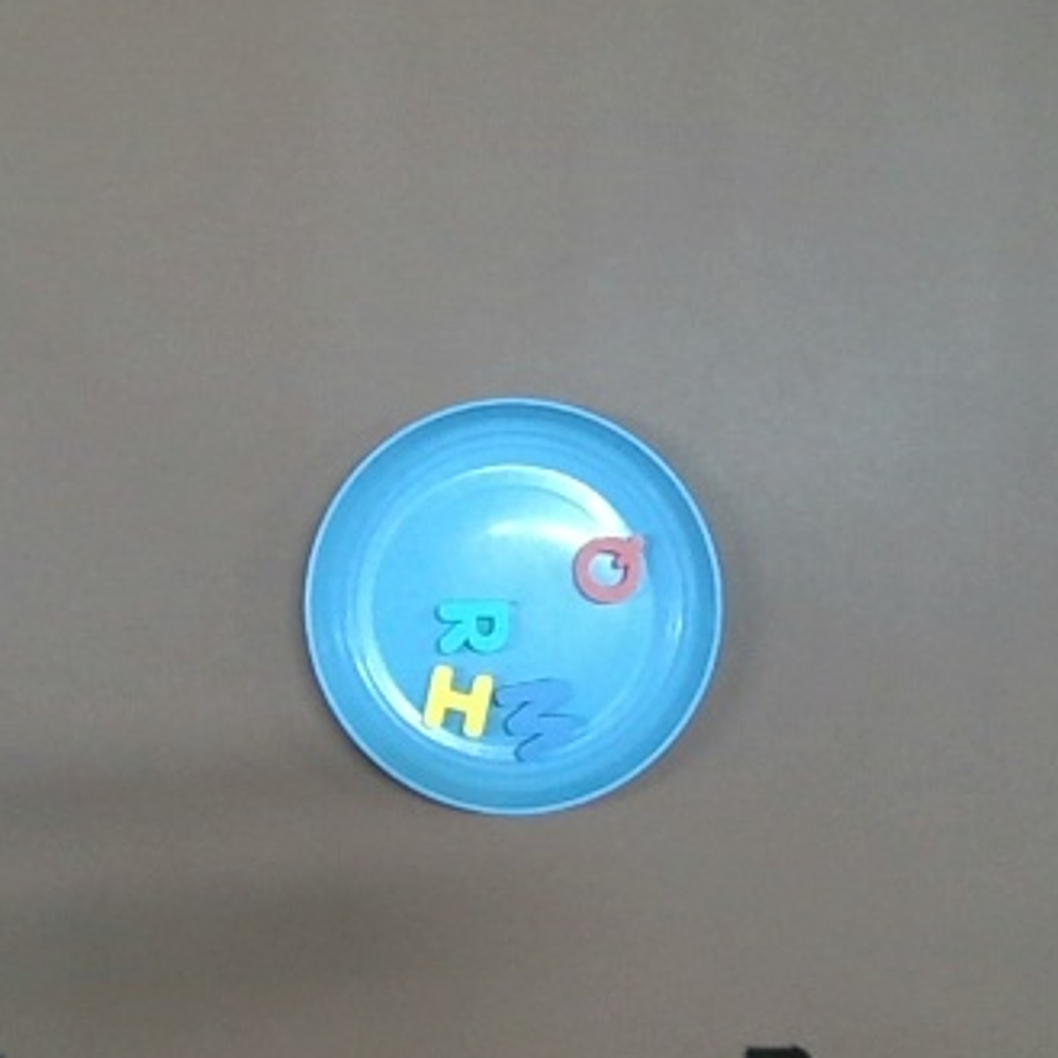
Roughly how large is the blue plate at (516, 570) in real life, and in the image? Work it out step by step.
Actual span: about 19.7 cm
Opposite edges: (307, 606), (721, 606)
Apparent span = 721 - 307 = 414 px
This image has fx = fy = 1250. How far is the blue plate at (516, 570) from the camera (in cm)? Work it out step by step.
Distance = focal length * actual span / apparent span = 1250 * 19.7 / 414 = 59.5 cm
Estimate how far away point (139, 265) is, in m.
0.616
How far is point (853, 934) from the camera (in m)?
0.611
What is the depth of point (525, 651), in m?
0.608
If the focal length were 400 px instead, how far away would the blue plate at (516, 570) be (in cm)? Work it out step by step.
Distance = focal length * actual span / apparent span = 400 * 19.7 / 414 = 19.0 cm
